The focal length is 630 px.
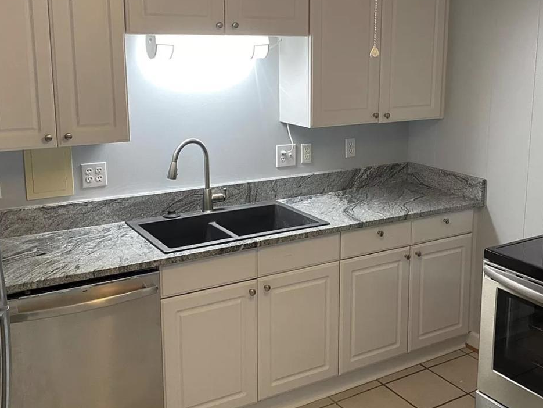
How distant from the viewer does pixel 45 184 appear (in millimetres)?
2713

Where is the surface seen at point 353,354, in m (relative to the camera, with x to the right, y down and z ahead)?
(0.39, 0.71, 3.02)

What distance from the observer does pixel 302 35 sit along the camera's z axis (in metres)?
2.83

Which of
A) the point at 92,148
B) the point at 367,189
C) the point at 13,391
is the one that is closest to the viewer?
the point at 13,391

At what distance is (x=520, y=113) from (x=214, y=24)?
150 cm

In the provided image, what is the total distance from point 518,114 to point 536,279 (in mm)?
991

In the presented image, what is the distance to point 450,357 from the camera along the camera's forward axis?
3353 millimetres

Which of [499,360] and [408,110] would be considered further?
[408,110]

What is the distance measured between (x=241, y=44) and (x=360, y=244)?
1081 millimetres

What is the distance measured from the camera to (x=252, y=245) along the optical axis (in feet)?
8.54

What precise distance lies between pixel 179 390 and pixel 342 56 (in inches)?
64.6

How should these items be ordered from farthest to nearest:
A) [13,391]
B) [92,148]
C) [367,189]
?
[367,189] → [92,148] → [13,391]

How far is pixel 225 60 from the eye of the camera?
2997 mm

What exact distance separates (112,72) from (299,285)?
1.18 meters

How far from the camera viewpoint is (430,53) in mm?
3204

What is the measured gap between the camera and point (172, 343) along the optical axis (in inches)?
100.0

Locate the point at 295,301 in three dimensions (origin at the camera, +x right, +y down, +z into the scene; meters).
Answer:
(0.11, 0.42, 2.79)

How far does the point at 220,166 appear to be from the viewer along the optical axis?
3108 millimetres

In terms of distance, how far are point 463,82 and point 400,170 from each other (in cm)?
65

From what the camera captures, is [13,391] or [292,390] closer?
[13,391]

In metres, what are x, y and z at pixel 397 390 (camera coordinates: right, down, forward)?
(0.61, 0.89, 3.06)

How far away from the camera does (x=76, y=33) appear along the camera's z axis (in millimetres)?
2393

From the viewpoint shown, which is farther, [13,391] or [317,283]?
[317,283]
